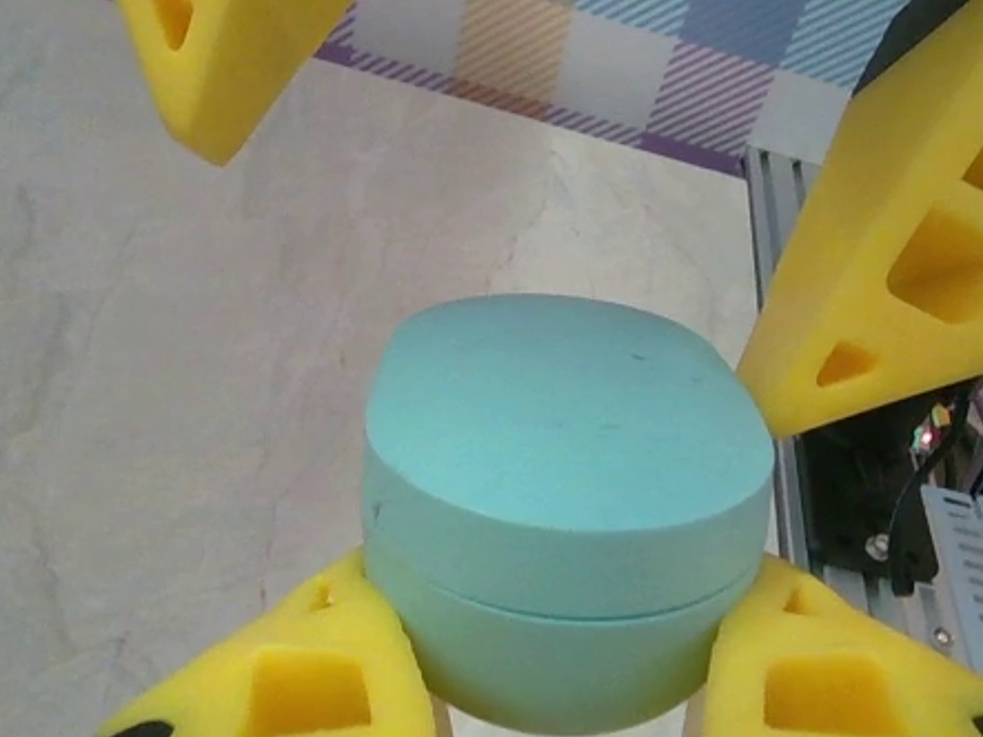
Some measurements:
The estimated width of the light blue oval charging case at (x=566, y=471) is 1.4 in.
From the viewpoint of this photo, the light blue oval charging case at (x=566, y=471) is 2.8 in away.
